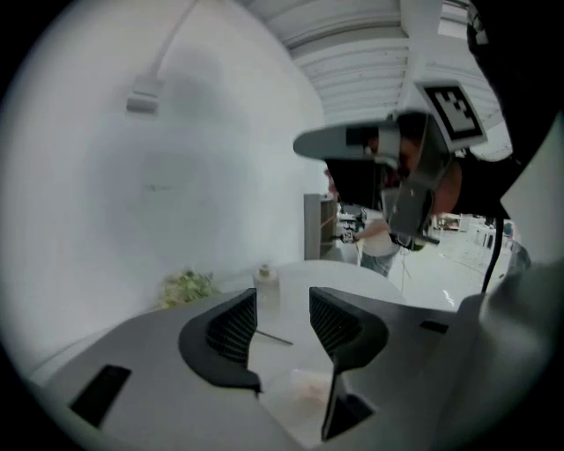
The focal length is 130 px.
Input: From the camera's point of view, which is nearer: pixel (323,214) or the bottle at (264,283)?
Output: the bottle at (264,283)
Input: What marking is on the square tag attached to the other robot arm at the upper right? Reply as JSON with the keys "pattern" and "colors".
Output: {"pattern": "blocky square fiducial marker", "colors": ["black", "white"]}
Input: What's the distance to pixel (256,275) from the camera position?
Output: 315 mm
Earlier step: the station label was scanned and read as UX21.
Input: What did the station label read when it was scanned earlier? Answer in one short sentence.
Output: The station label read UX21.
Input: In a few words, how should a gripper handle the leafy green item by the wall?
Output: Gently, without crushing the leaves.
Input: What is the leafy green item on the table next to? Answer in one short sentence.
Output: It is next to a small bottle-like container, near the white wall.
